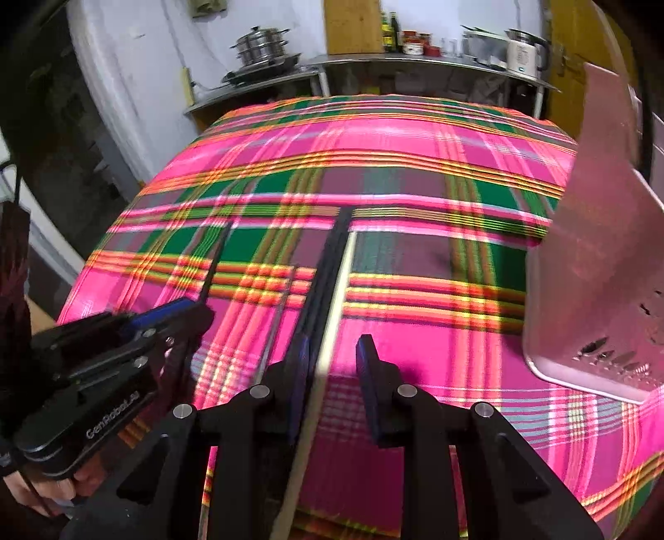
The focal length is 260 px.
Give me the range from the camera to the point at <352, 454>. Approximately 10cm.
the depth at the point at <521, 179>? Approximately 19cm.
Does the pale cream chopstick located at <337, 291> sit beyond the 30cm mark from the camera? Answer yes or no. No.
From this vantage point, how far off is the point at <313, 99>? Approximately 41cm.
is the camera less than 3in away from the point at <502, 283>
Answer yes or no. No.
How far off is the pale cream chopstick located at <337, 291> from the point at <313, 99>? Approximately 44cm.
